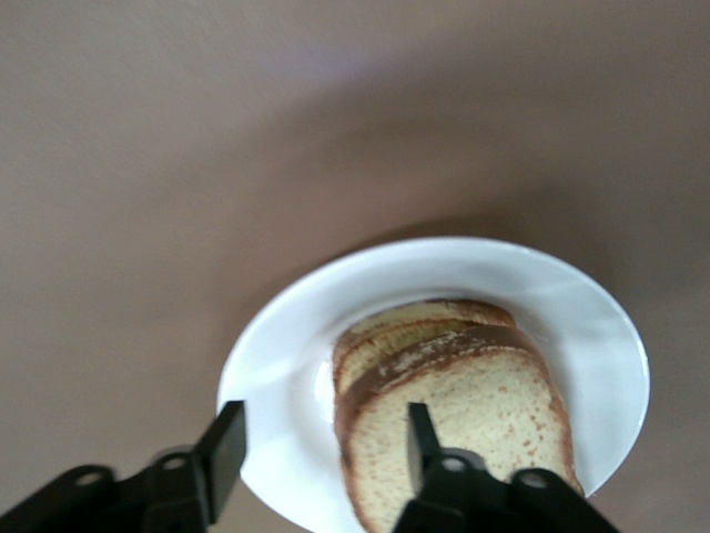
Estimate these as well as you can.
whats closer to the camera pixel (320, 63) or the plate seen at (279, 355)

pixel (320, 63)

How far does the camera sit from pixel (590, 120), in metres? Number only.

0.19

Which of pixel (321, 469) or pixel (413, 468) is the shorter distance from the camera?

pixel (413, 468)

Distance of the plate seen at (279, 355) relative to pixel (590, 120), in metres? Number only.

0.19

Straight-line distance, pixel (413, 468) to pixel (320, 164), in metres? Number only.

0.14

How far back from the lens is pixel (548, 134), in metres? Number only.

0.19

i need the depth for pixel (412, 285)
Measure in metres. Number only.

0.22

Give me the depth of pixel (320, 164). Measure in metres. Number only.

0.20

